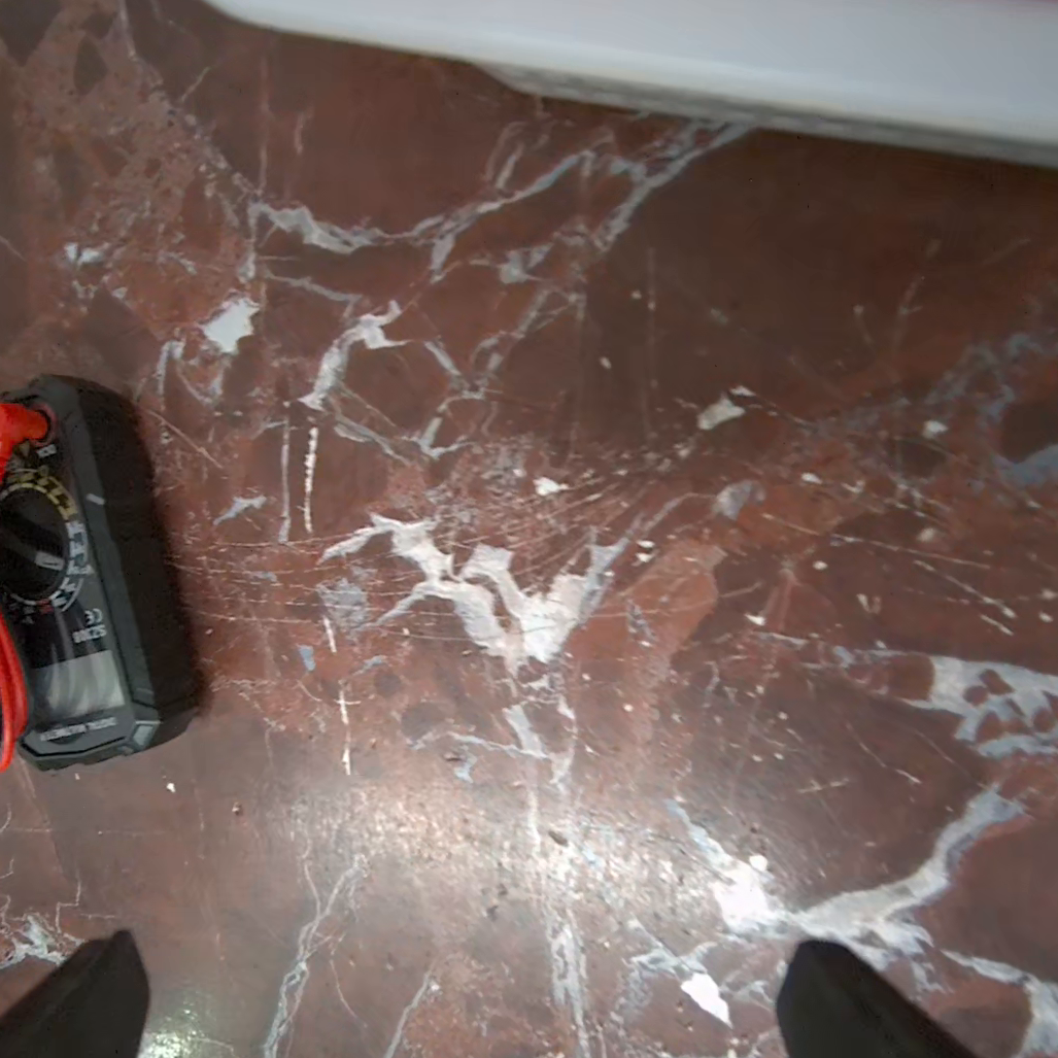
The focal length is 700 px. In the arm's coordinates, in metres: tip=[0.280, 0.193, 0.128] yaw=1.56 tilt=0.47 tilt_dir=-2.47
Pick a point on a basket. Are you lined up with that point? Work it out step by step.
Basket: pixel (776, 56)
Where the gripper would land: (585, 710)
Offset right in the picture ≈ 0.036 m
Offset up in the picture ≈ 0.111 m
Picture right, in the arm's axes = (cos(yaw), sin(yaw)) = (cos(1.56), sin(1.56)) = (0.011, 1.000)
Picture up, in the arm's axes = (-sin(yaw), cos(yaw)) = (-1.000, 0.011)
Move = offset right × picture right + offset up × picture up = 0.036 × (0.011, 1.000) + 0.111 × (-1.000, 0.011) = (-0.111, 0.037) m
Goal = tip + move = (0.280, 0.193) + (-0.111, 0.037) = (0.169, 0.230) m
Length of the move = √((-0.111)² + 0.037²) = 0.117 m
Lined up (within 0.02 m)? 0.117 ≥ 0.02, so no
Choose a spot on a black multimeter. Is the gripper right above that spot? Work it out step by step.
Black multimeter: pixel (70, 581)
Where the gripper would land: (585, 710)
Offset right in the picture ≈ -0.164 m
Offset up in the picture ≈ 0.034 m
Picture right, in the arm's axes = (cos(yaw), sin(yaw)) = (cos(1.56), sin(1.56)) = (0.011, 1.000)
Picture up, in the arm's axes = (-sin(yaw), cos(yaw)) = (-1.000, 0.011)
Move = offset right × picture right + offset up × picture up = -0.164 × (0.011, 1.000) + 0.034 × (-1.000, 0.011) = (-0.036, -0.164) m
Goal = tip + move = (0.280, 0.193) + (-0.036, -0.164) = (0.244, 0.029) m
Length of the move = √((-0.036)² + (-0.164)²) = 0.168 m
Lined up (within 0.02 m)? 0.168 ≥ 0.02, so no
